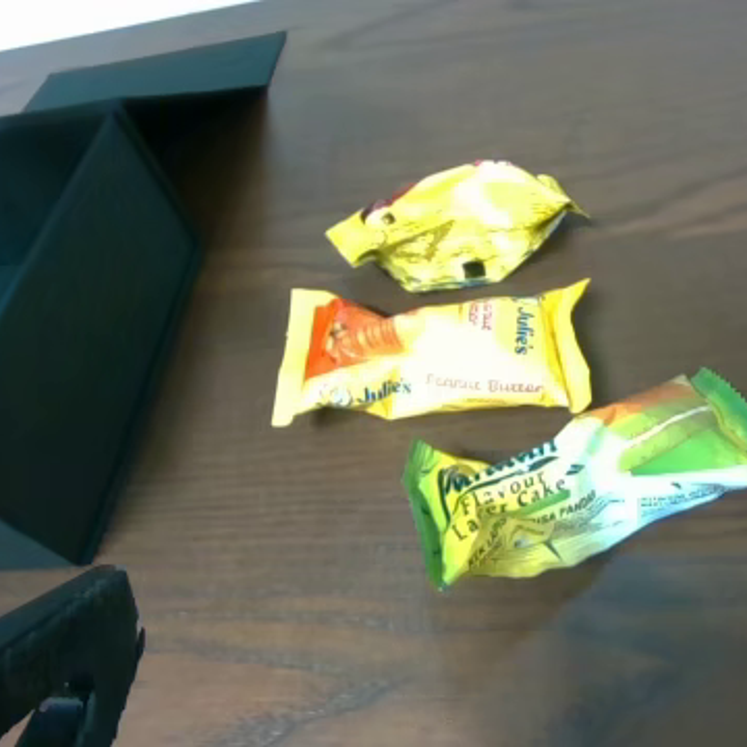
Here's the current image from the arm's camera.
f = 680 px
Suppose the robot picks up the green packet located at (654,453), then the yellow packet located at (474,353). Which way does its hand move between the picks, right or left?
left
If I nudge the green packet located at (654,453) closer to the yellow packet located at (474,353), which way does it travel in the photo, left or right?
left
